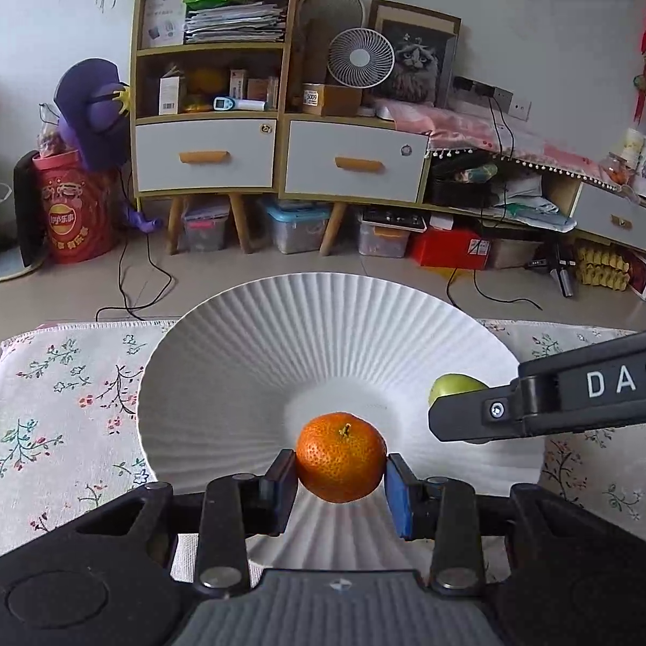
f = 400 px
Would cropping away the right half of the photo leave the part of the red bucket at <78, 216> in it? Yes.
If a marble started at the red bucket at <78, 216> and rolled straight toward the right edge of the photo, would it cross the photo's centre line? Yes.
